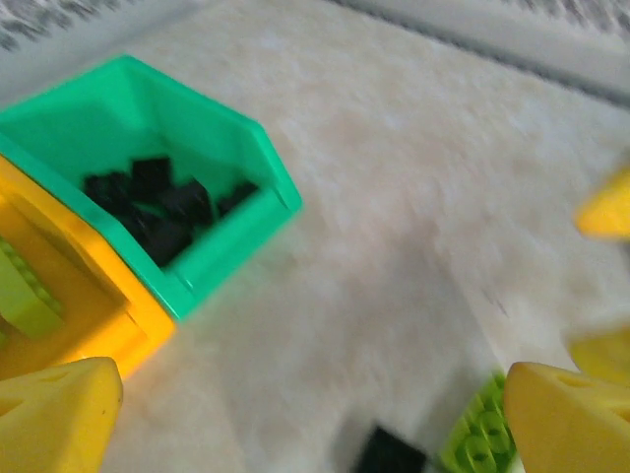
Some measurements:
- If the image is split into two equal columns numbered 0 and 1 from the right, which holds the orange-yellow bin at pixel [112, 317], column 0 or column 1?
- column 1
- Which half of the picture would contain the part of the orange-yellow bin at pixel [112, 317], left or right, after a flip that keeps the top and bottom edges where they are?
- right
